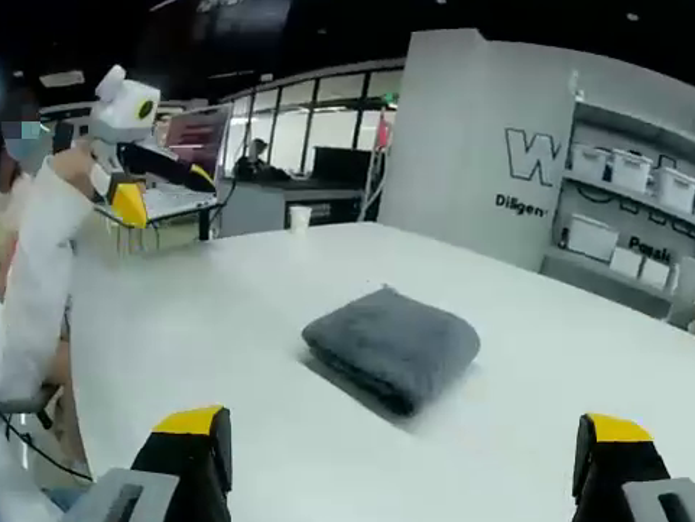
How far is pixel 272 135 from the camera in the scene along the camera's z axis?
16.803 ft

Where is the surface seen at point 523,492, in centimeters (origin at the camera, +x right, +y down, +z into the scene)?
(15.8, 22.0, 19.0)

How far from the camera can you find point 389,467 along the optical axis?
233 millimetres

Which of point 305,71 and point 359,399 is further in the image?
point 305,71

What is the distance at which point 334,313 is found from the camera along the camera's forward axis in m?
0.412

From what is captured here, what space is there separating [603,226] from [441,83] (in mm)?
2001

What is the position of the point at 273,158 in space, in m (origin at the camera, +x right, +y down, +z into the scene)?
(-1.356, -1.827, 5.169)

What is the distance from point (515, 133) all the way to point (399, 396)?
9.048ft

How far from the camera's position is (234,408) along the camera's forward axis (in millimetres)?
285

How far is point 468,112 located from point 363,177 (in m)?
1.577

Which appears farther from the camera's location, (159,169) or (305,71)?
(305,71)

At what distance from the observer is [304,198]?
2574 millimetres

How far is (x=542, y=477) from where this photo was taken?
7.95 inches

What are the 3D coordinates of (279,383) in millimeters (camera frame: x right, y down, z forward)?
(-83, 142, 334)

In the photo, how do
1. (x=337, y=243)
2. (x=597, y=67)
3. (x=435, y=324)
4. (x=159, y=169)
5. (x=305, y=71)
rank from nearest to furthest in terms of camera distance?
(x=159, y=169) → (x=435, y=324) → (x=337, y=243) → (x=597, y=67) → (x=305, y=71)

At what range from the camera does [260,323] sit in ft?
1.502

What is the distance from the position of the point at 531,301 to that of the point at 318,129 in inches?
173.96

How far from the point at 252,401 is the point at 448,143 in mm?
2891

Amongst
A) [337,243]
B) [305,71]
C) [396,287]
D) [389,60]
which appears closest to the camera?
[396,287]

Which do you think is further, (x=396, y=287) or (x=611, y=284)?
(x=611, y=284)

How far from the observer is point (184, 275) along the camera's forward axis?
587 mm

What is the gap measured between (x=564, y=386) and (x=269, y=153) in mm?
5639

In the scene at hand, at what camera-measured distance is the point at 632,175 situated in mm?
1247
